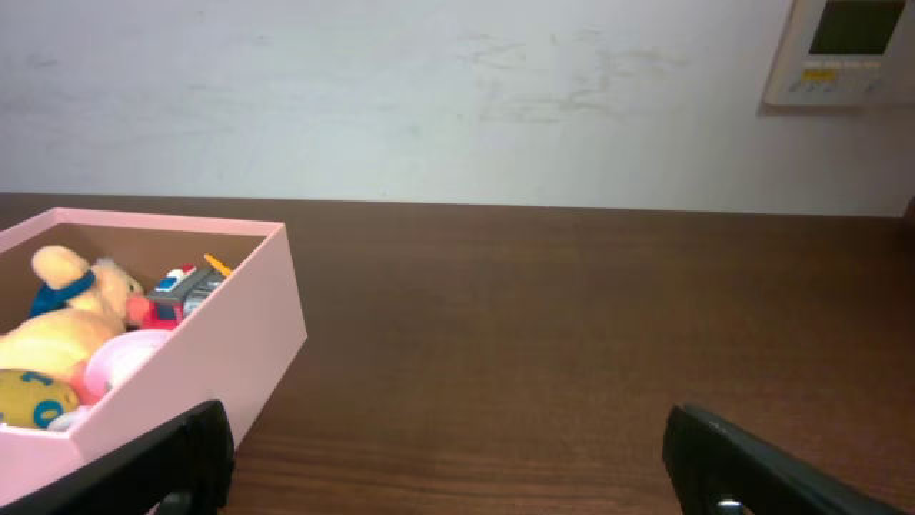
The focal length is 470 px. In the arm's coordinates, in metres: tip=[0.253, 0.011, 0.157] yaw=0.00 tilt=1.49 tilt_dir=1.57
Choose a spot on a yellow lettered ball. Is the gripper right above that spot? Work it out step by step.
Yellow lettered ball: pixel (39, 398)
Where the gripper would land: below the picture
Error right in the picture ≈ -0.221 m
Error up in the picture ≈ 0.109 m
Picture right, in the arm's axes = (cos(yaw), sin(yaw)) = (cos(0.00), sin(0.00)) = (1.000, 0.000)
Picture up, in the arm's axes = (-sin(yaw), cos(yaw)) = (0.000, 1.000)
Move = error right · picture right + error up · picture up = -0.221 · (1.000, 0.000) + 0.109 · (0.000, 1.000) = (-0.221, 0.109) m
Target = tip + move = (0.253, 0.011) + (-0.221, 0.109) = (0.032, 0.120) m
Distance to move = √((-0.221)² + 0.109²) = 0.246 m
Lined up (within 0.02 m)? 0.246 ≥ 0.02, so no
